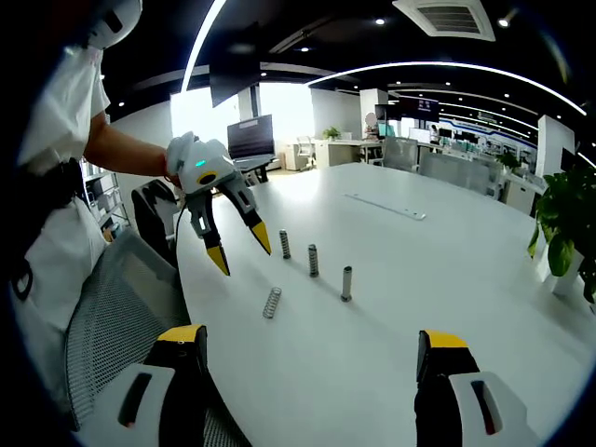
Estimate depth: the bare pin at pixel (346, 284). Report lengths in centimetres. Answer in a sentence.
The distance from the camera to the bare pin at pixel (346, 284) is 26.6 centimetres.

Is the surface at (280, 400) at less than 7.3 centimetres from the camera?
no

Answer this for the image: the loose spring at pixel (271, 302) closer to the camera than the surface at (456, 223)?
yes

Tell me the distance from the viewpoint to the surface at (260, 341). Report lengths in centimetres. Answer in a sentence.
The distance between the lens and the surface at (260, 341) is 22.8 centimetres.

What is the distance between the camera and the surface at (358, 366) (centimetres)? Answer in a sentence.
The surface at (358, 366) has a depth from the camera of 18.8 centimetres.

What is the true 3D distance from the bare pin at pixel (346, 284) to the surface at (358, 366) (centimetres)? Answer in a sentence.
A straight line from the bare pin at pixel (346, 284) to the surface at (358, 366) would be 11.4 centimetres long.

